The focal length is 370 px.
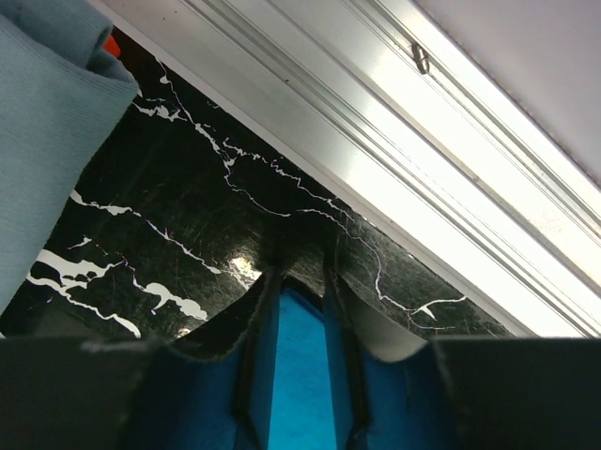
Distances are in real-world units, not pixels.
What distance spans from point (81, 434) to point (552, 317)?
0.604ft

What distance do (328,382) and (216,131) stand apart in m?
0.12

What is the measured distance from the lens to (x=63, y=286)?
15.8 cm

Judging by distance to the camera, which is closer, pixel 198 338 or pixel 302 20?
pixel 198 338

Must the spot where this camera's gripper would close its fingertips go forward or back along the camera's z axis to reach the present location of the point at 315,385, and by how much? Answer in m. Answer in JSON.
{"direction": "forward", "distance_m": 0.022}

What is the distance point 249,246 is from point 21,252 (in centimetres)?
7.4

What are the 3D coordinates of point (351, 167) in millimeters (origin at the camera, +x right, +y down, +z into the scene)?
(17, -23, 135)

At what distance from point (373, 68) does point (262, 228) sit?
7.0 centimetres

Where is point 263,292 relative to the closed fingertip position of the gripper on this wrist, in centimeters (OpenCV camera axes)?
(-1.1, 0.1, -3.4)

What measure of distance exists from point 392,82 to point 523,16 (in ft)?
0.15

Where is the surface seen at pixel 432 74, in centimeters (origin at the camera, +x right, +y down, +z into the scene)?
(4.4, -5.3, 12.4)

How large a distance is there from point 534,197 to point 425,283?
0.175 feet

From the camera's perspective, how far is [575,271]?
152mm

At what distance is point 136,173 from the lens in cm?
13.7

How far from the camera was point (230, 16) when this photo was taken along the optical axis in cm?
11.6

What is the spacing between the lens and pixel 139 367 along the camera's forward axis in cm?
3.5

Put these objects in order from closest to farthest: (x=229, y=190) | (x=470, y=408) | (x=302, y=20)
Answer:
(x=470, y=408), (x=302, y=20), (x=229, y=190)

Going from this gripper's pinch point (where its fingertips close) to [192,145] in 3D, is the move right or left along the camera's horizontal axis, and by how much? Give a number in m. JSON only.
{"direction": "left", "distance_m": 0.038}

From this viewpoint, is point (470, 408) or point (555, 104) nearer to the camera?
point (470, 408)

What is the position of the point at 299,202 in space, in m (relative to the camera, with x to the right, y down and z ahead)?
(-0.002, -0.010, 0.140)

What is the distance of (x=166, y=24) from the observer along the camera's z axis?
0.12 m

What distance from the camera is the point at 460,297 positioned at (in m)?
0.15

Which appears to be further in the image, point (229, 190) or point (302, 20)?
point (229, 190)

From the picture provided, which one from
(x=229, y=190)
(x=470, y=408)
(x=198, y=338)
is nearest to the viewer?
(x=470, y=408)

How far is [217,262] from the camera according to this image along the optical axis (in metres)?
0.15

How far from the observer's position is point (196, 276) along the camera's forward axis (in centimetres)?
15.4

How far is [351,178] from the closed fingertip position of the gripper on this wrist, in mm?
45
